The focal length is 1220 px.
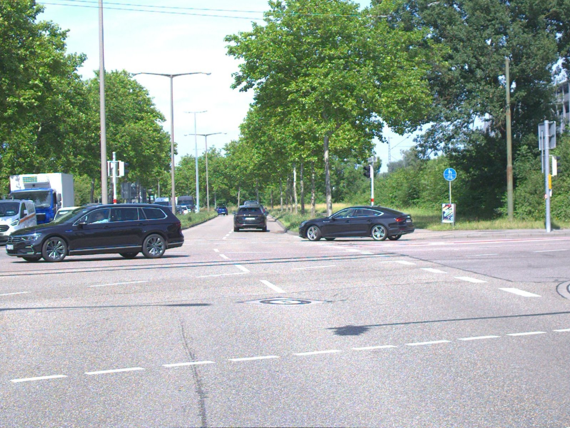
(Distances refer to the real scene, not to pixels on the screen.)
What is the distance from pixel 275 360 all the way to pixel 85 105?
67.7m

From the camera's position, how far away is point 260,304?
1670 cm

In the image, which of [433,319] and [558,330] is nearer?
[558,330]

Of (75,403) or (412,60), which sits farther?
(412,60)

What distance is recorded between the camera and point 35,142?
243 ft

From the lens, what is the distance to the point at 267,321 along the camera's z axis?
47.1 ft

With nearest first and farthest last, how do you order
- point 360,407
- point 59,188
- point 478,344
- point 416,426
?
point 416,426 → point 360,407 → point 478,344 → point 59,188

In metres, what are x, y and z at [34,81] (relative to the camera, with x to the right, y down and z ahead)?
(-10.51, -5.50, 51.04)

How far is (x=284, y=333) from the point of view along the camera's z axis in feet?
43.2

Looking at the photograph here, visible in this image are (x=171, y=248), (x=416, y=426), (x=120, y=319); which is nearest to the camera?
(x=416, y=426)

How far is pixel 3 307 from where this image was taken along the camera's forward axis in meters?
16.4

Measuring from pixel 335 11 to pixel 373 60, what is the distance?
293 centimetres

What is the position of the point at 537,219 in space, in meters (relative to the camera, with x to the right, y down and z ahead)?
(11.42, 0.23, 55.49)

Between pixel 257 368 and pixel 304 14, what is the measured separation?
4998 cm

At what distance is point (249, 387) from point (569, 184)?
5176 centimetres

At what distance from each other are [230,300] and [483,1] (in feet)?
161

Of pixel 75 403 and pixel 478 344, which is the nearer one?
pixel 75 403

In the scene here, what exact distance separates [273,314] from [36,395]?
6.34m

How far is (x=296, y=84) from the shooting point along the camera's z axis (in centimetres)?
6045

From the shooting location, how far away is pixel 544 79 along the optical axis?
6644 centimetres

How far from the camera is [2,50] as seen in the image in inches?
1945

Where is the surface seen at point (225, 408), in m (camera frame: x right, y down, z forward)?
(-0.42, 1.36, 8.57)

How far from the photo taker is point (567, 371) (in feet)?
34.2
